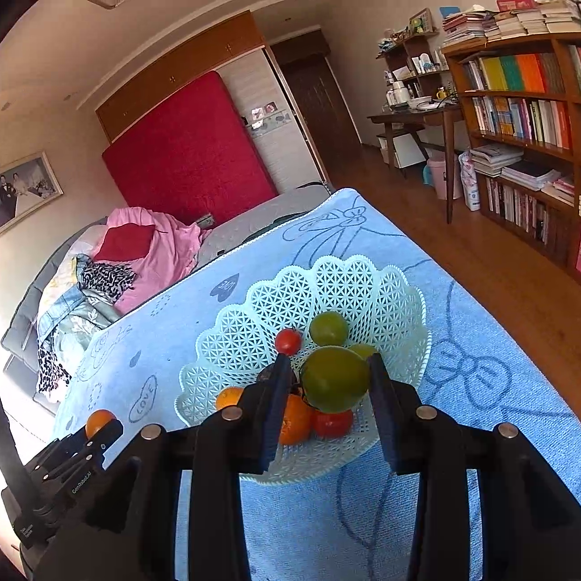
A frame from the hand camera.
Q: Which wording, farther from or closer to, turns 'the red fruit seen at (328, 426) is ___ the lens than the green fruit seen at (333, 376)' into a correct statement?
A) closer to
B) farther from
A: B) farther from
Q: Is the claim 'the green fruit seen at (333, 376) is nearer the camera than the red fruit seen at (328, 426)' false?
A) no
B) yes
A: A) no
